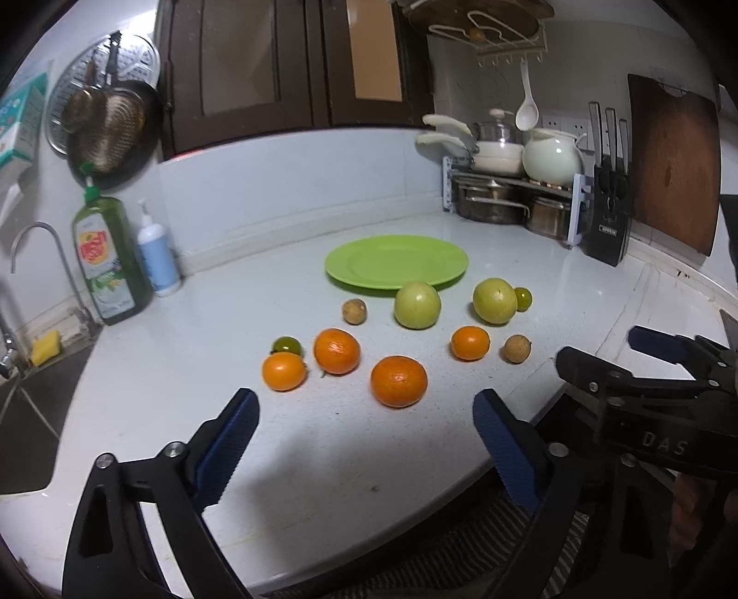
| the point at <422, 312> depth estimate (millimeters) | 278 |
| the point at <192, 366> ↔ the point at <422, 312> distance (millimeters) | 254 |
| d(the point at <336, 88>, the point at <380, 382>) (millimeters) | 715 |
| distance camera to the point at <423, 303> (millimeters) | 278 |
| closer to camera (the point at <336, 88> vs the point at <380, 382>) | point at <380, 382> |
